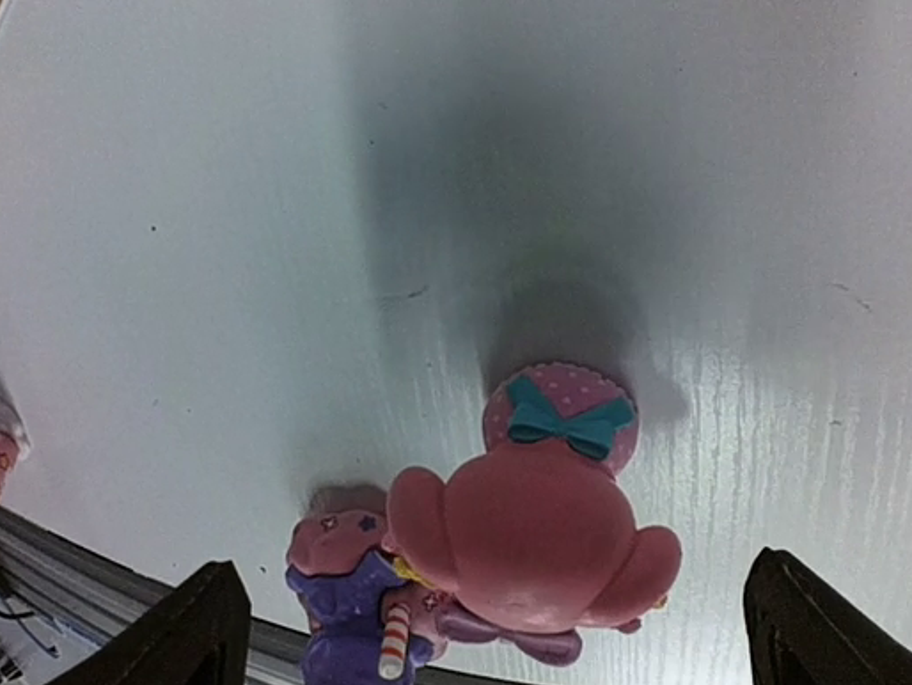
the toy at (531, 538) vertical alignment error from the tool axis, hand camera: Up 0.4 centimetres.
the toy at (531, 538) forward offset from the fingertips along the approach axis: 1.1 centimetres.
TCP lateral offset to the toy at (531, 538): Right 0.7 centimetres.
